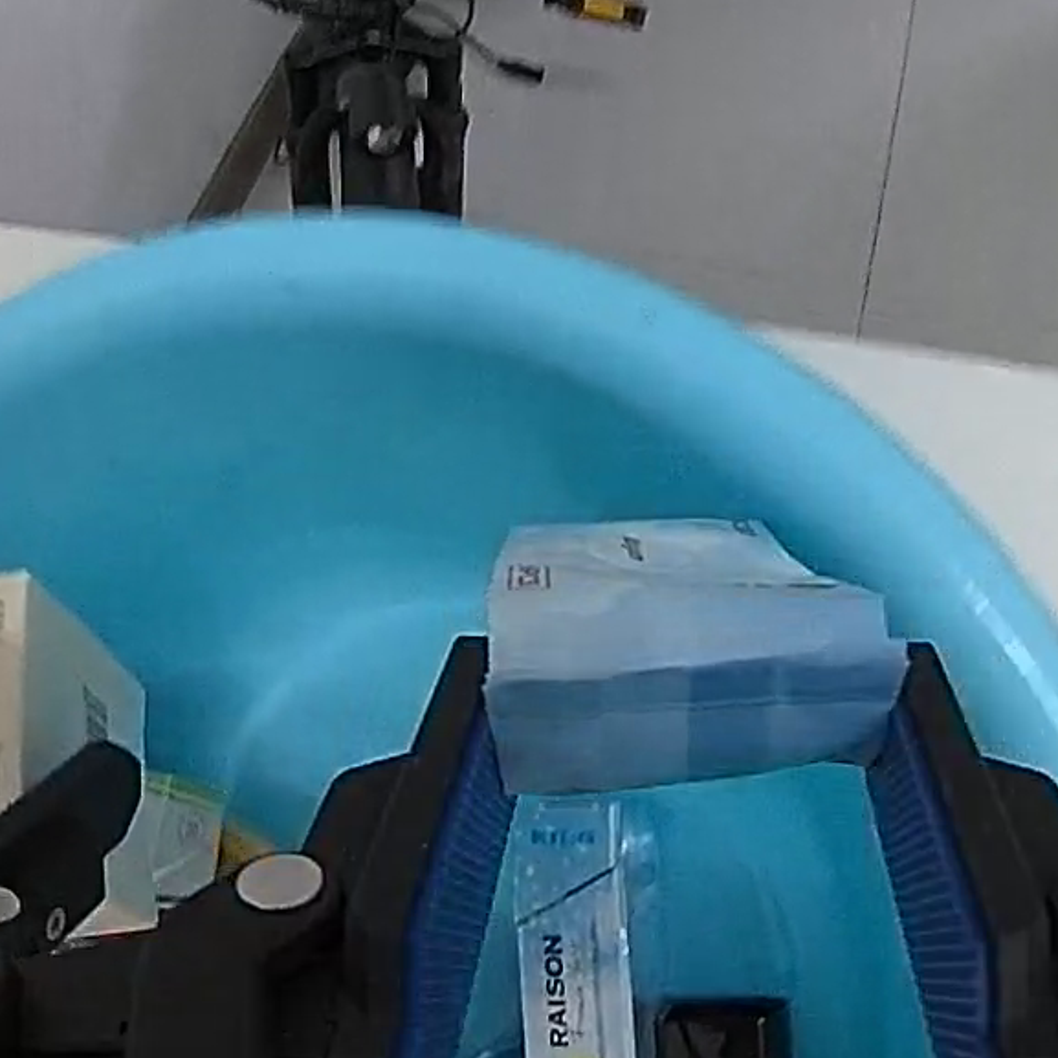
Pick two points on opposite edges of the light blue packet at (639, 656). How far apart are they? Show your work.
True span ≈ 4.1 cm
Edges: (490, 663), (906, 645)
Apparent span = √((906 − 490)² + (663 − 645)²) = 416 px
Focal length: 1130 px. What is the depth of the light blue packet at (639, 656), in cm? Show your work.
Depth = focal length × true span ÷ apparent span = 1130 × 4.1 ÷ 416 = 11.1 cm
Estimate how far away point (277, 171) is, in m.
1.346
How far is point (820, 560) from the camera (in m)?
0.172
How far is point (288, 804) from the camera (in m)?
0.261
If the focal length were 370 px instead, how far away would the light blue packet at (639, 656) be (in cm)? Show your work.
Depth = focal length × true span ÷ apparent span = 370 × 4.1 ÷ 416 = 3.6 cm
